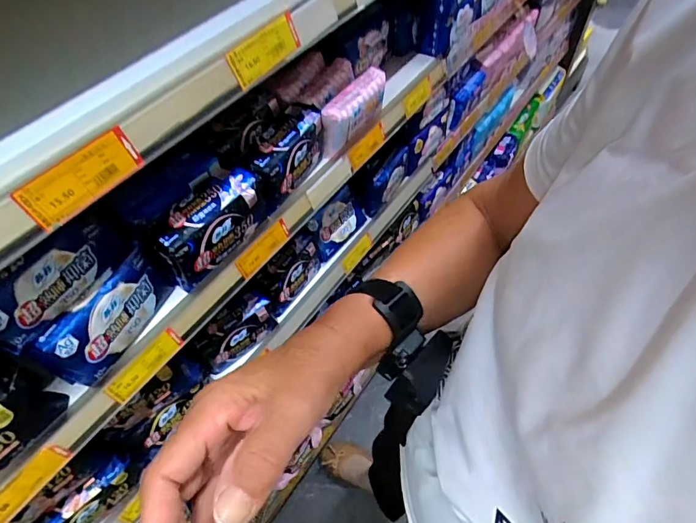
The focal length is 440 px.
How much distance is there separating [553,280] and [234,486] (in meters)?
0.188

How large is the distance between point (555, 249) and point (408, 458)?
0.270 m

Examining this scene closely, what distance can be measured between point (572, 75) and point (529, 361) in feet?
6.671

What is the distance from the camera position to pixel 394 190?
919mm

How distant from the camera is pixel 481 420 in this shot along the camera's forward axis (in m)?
0.324

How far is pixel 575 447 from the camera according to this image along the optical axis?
0.206 meters

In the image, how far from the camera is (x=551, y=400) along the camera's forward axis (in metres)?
0.229

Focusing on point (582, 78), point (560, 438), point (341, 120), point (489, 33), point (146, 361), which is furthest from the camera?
point (582, 78)

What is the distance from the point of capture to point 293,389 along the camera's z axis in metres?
0.239

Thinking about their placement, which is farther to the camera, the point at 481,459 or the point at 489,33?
the point at 489,33

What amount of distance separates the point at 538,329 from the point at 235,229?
1.331ft

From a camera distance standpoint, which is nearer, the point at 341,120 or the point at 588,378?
the point at 588,378

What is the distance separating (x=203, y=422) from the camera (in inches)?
9.07

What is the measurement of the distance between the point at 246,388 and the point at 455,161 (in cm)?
105.5

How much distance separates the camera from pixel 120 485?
0.592 meters

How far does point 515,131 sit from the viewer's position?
1.561 meters

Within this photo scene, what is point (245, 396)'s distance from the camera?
24.0 cm

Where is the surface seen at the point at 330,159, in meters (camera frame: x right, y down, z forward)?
(-0.027, -0.158, 0.677)

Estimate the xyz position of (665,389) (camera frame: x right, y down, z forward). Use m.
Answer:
(0.124, 0.050, 0.170)

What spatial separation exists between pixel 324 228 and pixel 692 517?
713mm

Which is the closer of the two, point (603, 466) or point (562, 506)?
point (603, 466)

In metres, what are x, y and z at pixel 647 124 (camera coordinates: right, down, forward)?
(0.144, -0.066, 0.210)

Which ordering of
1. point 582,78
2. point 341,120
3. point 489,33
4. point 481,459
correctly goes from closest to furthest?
point 481,459 → point 341,120 → point 489,33 → point 582,78
